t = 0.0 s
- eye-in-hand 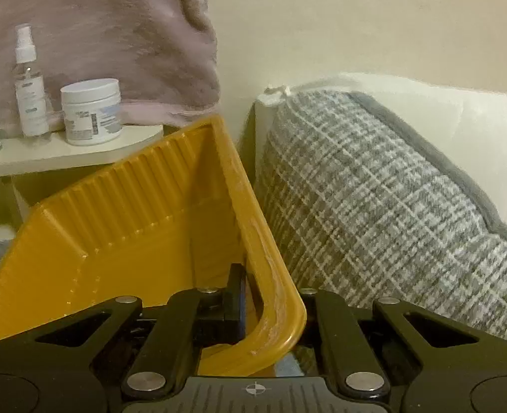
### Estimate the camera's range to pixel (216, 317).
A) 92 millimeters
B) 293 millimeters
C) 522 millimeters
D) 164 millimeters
A

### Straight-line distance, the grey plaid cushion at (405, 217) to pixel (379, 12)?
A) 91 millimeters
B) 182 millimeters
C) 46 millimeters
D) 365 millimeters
D

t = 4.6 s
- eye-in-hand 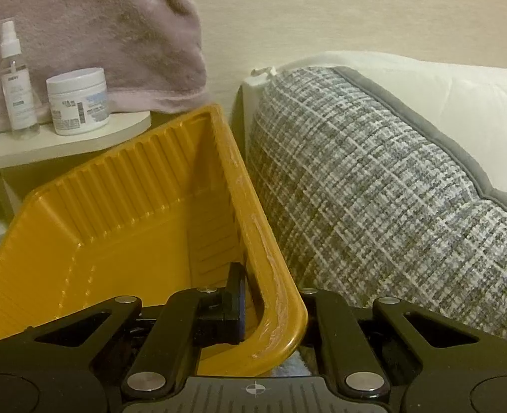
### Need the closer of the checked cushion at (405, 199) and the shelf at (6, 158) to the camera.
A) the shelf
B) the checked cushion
B

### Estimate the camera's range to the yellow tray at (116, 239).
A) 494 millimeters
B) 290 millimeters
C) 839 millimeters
B

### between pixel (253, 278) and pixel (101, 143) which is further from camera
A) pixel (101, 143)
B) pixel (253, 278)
A

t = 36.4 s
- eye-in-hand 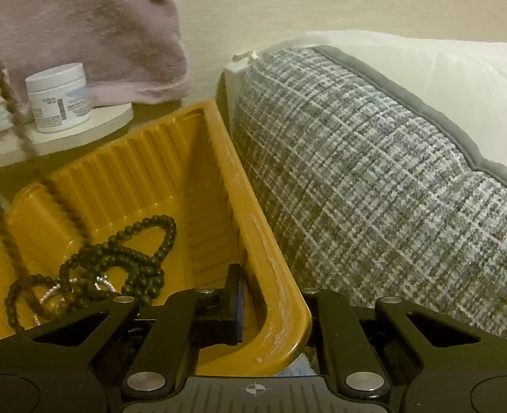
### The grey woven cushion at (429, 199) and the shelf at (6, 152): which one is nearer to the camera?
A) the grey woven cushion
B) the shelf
A

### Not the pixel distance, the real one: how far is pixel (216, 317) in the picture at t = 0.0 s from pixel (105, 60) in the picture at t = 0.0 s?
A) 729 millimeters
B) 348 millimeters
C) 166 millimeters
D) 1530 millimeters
B

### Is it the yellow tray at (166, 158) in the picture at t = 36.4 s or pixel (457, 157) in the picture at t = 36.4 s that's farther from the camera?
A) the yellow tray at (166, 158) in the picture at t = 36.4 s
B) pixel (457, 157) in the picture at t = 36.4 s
A

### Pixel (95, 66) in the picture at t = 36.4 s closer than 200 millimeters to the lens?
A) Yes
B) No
B

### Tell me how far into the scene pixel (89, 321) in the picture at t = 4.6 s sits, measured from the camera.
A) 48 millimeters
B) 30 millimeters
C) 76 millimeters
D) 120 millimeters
C

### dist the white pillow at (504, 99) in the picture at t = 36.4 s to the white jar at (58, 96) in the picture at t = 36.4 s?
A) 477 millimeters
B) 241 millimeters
A

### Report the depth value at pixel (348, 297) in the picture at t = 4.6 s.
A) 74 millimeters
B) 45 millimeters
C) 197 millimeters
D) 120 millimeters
C

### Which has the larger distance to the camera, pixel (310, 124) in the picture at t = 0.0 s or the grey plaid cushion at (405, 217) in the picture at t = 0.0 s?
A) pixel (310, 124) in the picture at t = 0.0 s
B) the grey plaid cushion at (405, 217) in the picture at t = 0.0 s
A

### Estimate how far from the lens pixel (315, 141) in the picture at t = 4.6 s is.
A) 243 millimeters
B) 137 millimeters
A

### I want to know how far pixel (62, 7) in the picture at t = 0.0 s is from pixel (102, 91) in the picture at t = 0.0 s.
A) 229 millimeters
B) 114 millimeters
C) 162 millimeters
B

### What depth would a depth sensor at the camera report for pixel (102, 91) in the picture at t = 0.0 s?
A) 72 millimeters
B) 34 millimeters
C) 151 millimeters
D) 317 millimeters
D

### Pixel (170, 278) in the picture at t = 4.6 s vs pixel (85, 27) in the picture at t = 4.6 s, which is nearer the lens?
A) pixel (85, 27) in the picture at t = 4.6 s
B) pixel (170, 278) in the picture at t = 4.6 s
B

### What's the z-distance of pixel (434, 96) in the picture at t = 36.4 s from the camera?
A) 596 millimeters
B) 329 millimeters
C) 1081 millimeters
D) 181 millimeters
B

